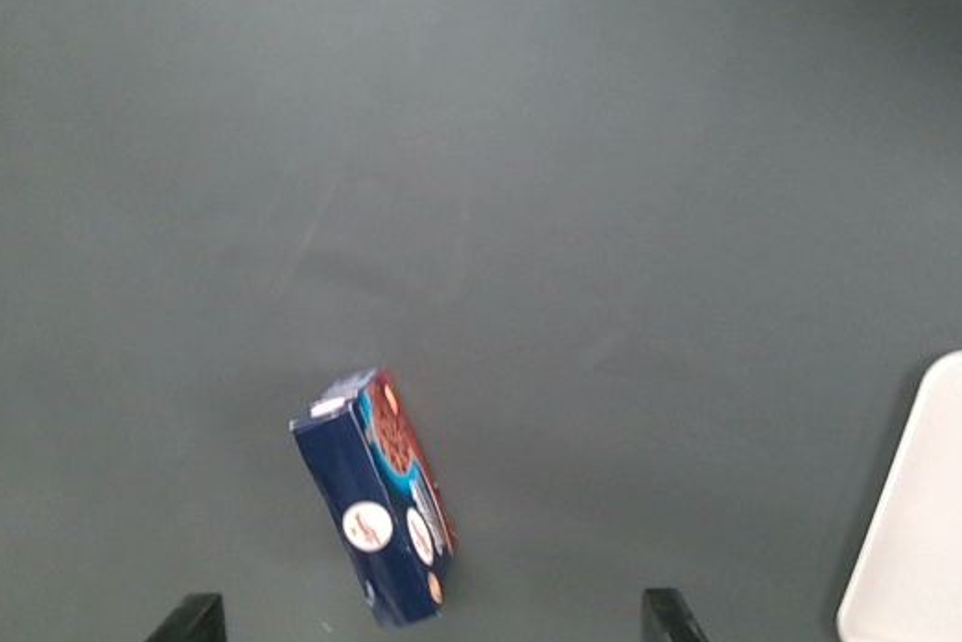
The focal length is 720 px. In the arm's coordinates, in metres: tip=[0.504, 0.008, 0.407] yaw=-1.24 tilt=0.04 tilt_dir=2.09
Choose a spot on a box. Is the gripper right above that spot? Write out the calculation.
Box: pixel (378, 499)
Going straight down, the gripper lands at: (480, 340)
Offset right in the image ≈ -0.061 m
Offset up in the image ≈ -0.083 m
Image right, in the arm's axes = (cos(yaw), sin(yaw)) = (cos(-1.24), sin(-1.24)) = (0.325, -0.946)
Image up, in the arm's axes = (-sin(yaw), cos(yaw)) = (0.946, 0.325)
Move = offset right × image right + offset up × image up = -0.061 × (0.325, -0.946) + (-0.083) × (0.946, 0.325) = (-0.098, 0.031) m
Target = tip + move = (0.504, 0.008) + (-0.098, 0.031) = (0.406, 0.039) m
Length of the move = √((-0.098)² + 0.031²) = 0.103 m
Lined up (within 0.02 m)? 0.103 ≥ 0.02, so no
